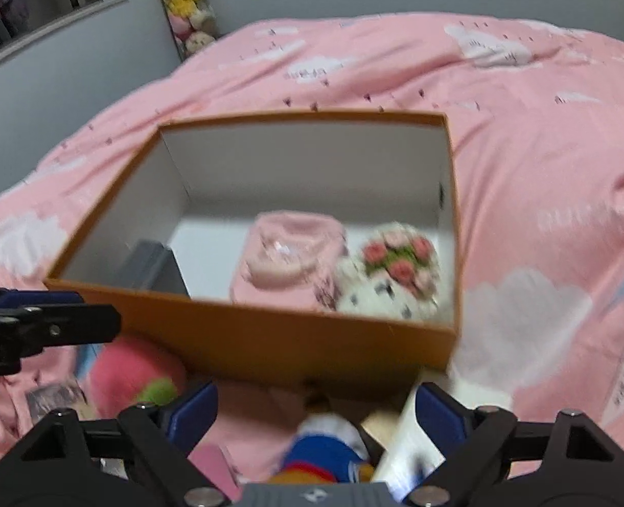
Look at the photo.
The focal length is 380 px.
Q1. In terms of distance to the camera, which is greater: point (509, 27) or the photo card at (54, 397)?
A1. point (509, 27)

Q2. Can you tell how far the white board at (407, 443) is from the camera?
A2. 17.9 centimetres

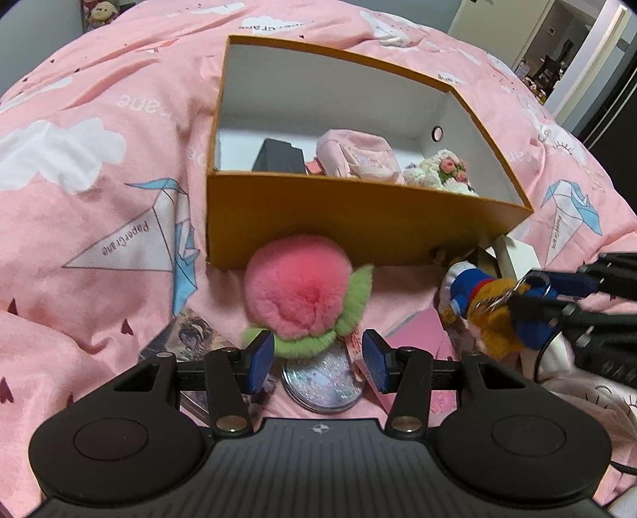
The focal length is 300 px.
Q3. In terms of distance to the camera, which is greater: the pink card at (417, 334) or the duck plush at (490, 315)?
A3. the pink card

Q4. Can you tell how far the pink pouch at (358, 159) is from the camera?
A4. 31.5 centimetres

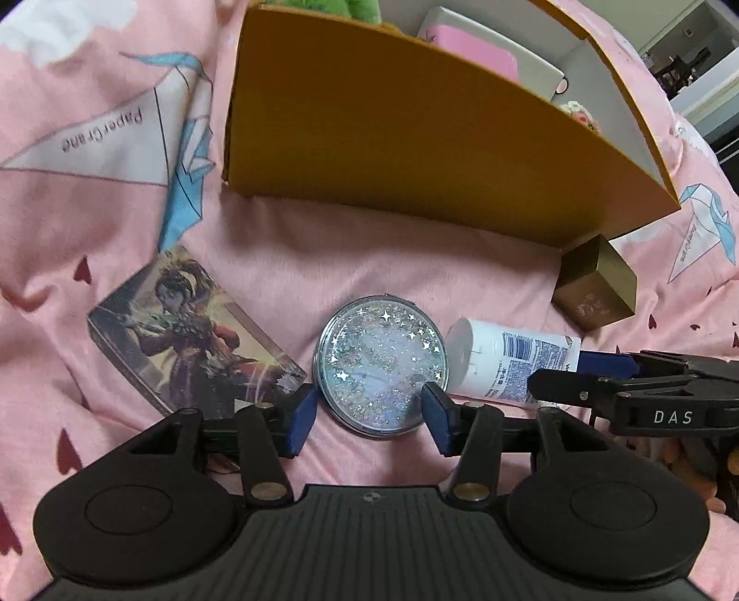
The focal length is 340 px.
Q5. In terms of distance to the camera, which is greater: the glittery round compact at (379, 365) or the orange cardboard box at (416, 134)?
A5. the glittery round compact

Q6. Can you tell how far the picture card box at (185, 329) is from the camera?
A6. 12.6 centimetres

